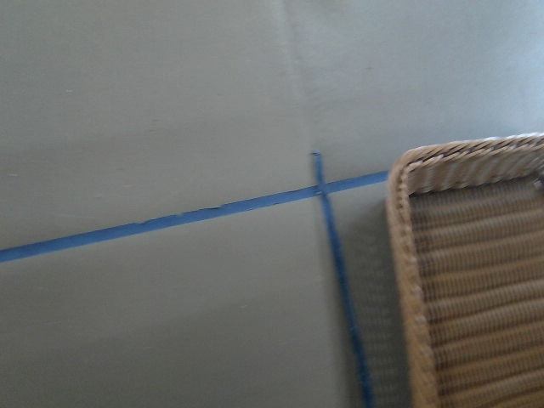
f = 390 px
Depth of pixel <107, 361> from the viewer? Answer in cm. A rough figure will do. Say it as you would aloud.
Thirty-two centimetres

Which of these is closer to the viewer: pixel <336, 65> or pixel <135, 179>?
Pixel <135, 179>

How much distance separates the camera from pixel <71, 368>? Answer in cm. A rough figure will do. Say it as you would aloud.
Thirty-one centimetres

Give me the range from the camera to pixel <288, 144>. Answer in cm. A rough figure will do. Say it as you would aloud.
Thirty-eight centimetres

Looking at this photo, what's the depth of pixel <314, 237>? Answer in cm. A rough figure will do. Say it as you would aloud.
Thirty-seven centimetres

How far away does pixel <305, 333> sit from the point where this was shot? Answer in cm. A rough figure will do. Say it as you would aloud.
Thirty-six centimetres

